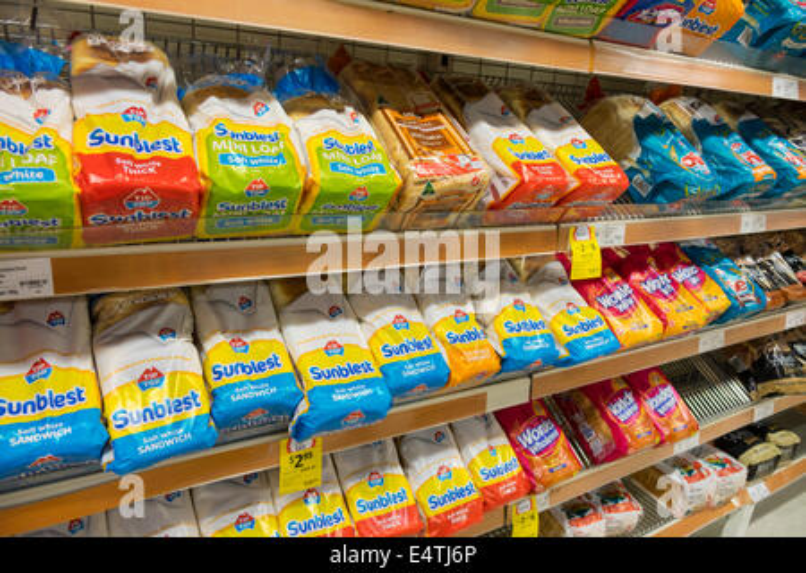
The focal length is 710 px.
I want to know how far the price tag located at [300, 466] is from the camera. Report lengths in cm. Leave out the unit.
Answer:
99.6
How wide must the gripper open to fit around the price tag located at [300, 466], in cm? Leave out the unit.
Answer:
6.0
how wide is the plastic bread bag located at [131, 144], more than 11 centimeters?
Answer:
yes
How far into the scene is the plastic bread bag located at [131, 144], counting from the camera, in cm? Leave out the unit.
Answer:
82.1
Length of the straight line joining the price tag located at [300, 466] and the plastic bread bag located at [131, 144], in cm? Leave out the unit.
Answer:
48.2
